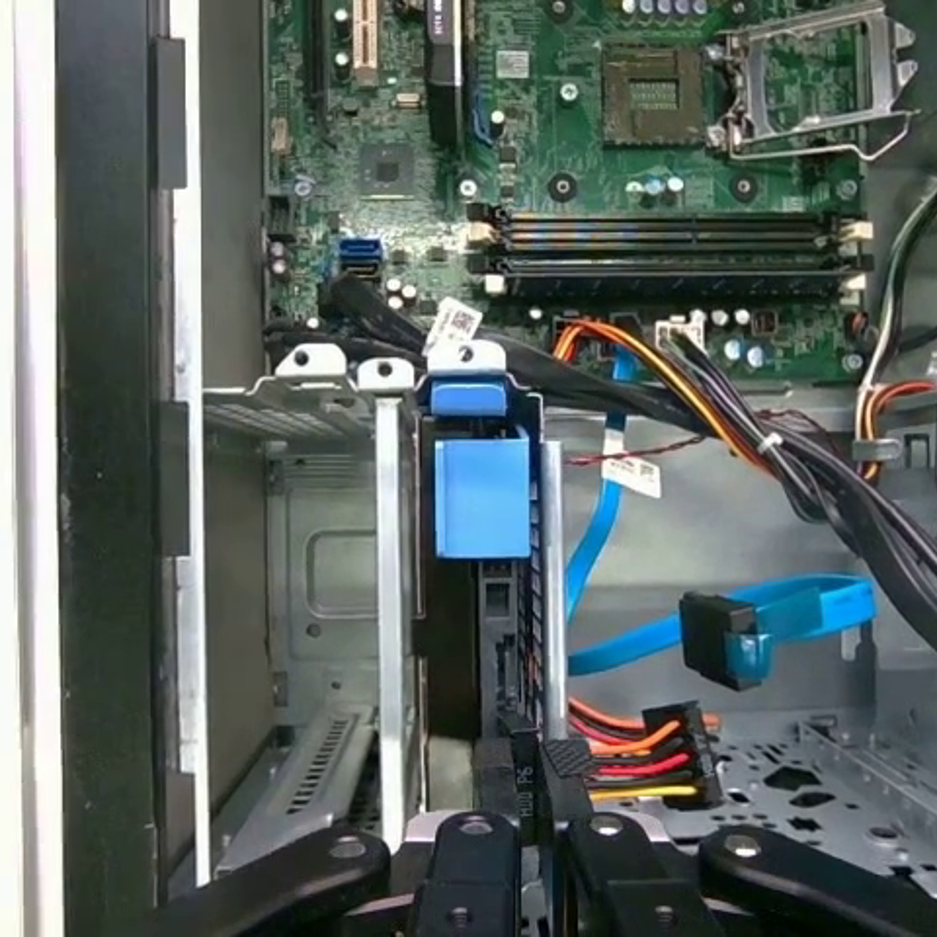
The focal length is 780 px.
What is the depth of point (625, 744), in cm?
17.9
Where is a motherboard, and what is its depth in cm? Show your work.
Pixel: (528, 161)
Opposite edges: (266, 191), (861, 191)
Span in the image = 861 - 266 = 595 px
Physical span ≈ 24.3 cm
Distance from the camera = focal length * physical span / span in the image = 780 * 24.3 / 595 = 31.9 cm
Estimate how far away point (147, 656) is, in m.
0.152
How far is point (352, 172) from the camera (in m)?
0.312
